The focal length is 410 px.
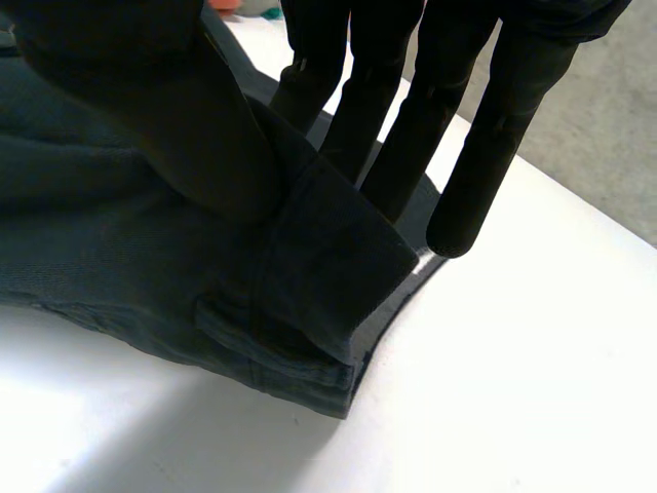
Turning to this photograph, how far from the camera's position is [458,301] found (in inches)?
12.59

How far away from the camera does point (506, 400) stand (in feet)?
0.880

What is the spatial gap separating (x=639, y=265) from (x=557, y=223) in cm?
12.6

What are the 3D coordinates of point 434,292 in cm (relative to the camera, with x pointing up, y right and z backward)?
(-3.8, 8.6, -31.6)

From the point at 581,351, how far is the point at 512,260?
3.94 inches

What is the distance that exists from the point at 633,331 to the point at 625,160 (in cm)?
34.4

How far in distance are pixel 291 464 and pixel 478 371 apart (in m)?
0.150

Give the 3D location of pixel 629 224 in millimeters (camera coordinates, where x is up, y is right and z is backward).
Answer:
(30, 489, -642)

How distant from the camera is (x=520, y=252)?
0.415 metres

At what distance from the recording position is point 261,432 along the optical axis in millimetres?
195

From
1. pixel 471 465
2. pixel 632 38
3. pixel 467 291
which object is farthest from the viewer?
pixel 632 38

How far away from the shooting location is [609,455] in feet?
0.889

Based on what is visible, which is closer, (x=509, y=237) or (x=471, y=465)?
(x=471, y=465)

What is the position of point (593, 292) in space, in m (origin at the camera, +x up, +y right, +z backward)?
(-0.051, 0.280, -0.417)

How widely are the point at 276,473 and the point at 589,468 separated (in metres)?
0.208

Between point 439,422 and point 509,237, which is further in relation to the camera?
point 509,237

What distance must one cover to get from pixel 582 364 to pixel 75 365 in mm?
355

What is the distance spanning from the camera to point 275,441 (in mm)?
195

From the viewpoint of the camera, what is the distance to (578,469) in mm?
253

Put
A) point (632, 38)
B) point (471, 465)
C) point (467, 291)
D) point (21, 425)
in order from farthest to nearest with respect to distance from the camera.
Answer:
point (632, 38) → point (467, 291) → point (471, 465) → point (21, 425)

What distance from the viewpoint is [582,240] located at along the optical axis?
0.508 metres

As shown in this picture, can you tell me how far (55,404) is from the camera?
0.174 m
